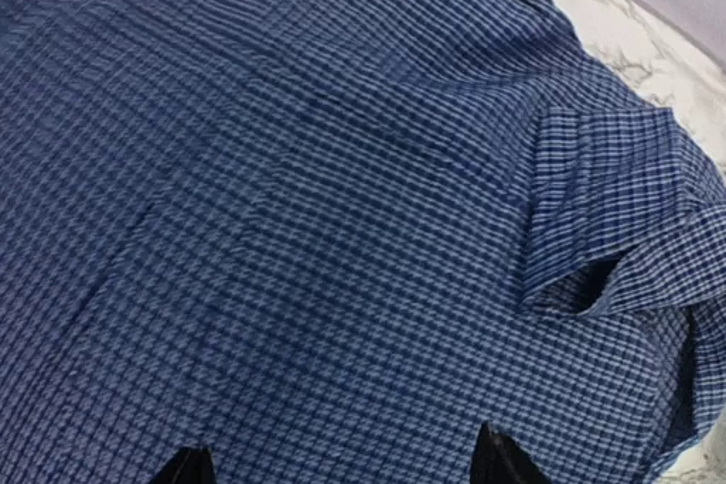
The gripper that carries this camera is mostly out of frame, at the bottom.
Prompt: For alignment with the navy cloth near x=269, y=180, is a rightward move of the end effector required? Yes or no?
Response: no

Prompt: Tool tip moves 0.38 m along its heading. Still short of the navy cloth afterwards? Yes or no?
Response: no

